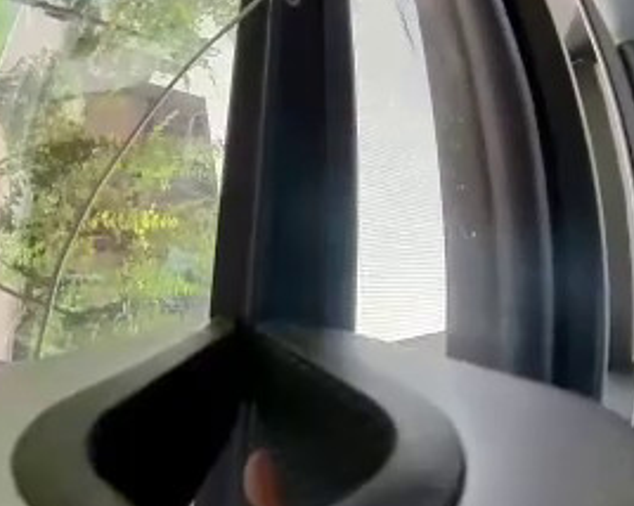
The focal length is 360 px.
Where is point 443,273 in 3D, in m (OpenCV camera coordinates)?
(0.121, 0.022, 0.355)

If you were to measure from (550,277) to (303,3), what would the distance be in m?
0.288

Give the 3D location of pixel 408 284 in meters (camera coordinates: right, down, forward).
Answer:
(0.083, 0.031, 0.344)

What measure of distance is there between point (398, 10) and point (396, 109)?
13.2 centimetres

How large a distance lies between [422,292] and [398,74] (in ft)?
0.721

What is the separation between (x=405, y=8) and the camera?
0.357 meters

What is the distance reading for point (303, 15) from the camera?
115 millimetres

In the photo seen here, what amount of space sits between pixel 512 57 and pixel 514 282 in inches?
8.03

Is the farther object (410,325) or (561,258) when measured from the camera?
(410,325)

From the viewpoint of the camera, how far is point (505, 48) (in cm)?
30.1

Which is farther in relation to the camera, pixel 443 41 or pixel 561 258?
pixel 443 41

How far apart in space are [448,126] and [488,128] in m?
0.042

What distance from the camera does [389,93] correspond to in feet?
1.131

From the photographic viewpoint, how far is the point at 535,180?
0.294 m

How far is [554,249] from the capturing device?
28.9 centimetres

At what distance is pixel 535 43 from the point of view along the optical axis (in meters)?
0.289

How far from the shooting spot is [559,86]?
28.6 cm

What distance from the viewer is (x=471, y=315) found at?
33.6 centimetres

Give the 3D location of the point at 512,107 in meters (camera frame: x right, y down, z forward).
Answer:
(0.185, -0.122, 0.302)

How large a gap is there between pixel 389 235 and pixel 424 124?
0.122 metres
